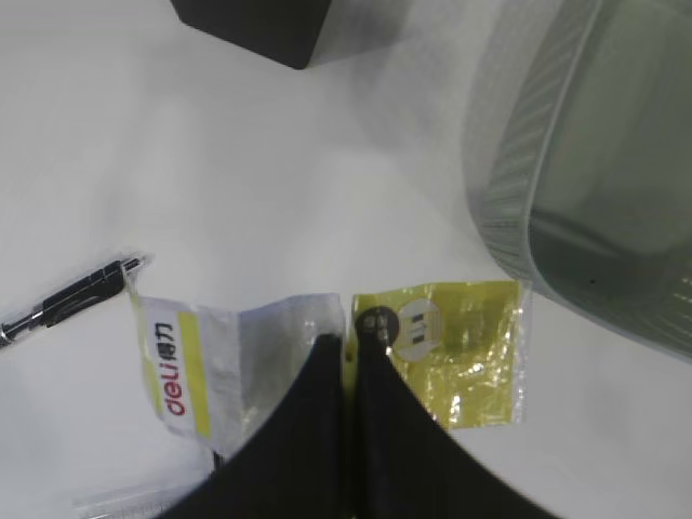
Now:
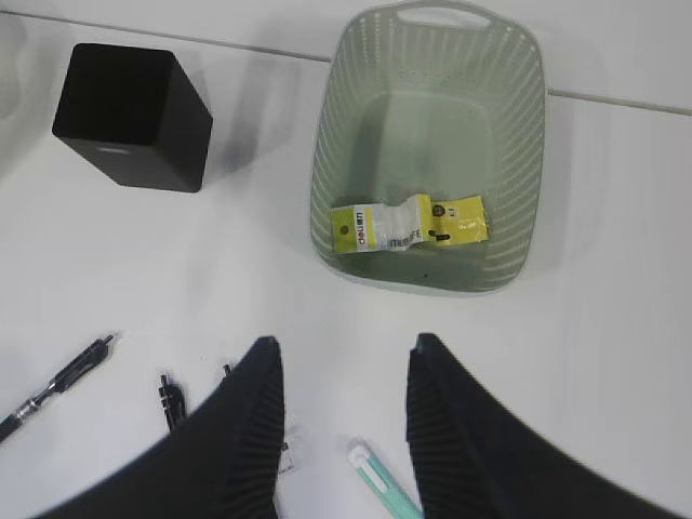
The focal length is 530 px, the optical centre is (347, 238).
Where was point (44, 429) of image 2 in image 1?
[15, 370]
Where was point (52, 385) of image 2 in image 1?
[37, 314]
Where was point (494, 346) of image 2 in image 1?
[652, 393]
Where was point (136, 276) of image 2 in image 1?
[186, 177]
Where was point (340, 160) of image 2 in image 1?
[535, 85]
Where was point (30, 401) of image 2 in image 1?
[3, 330]
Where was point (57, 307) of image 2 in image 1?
[54, 194]
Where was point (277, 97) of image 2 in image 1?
out of view
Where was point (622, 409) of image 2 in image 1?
out of view
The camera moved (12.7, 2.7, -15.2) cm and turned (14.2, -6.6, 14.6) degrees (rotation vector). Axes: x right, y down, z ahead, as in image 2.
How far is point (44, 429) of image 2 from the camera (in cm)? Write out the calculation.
Same point in image 1: (15, 370)
Lens distortion: small
With the camera's turn undone = (15, 370) rotated by (-14.2, 6.6, -14.6) degrees = (124, 587)
Parallax in y = 587 - 429 = 158 px
Pixels from centre = 587 - 238 = 349 px
Depth = (focal length * move down - pixels from centre * move ahead) / parallax = (530 * 2.7 - 349 * (-15.2)) / 158 = (1431 - (-5304.8)) / 158 = 6735.8 / 158 = 42.6 cm
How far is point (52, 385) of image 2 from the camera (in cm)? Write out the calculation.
Same point in image 1: (37, 314)
Lens distortion: small
With the camera's turn undone = (37, 314) rotated by (-14.2, 6.6, -14.6) degrees = (138, 519)
Parallax in y = 519 - 385 = 134 px
Pixels from centre = 519 - 238 = 281 px
Depth = (focal length * move down - pixels from centre * move ahead) / parallax = (530 * 2.7 - 281 * (-15.2)) / 134 = (1431 - (-4271.2)) / 134 = 5702.2 / 134 = 42.6 cm
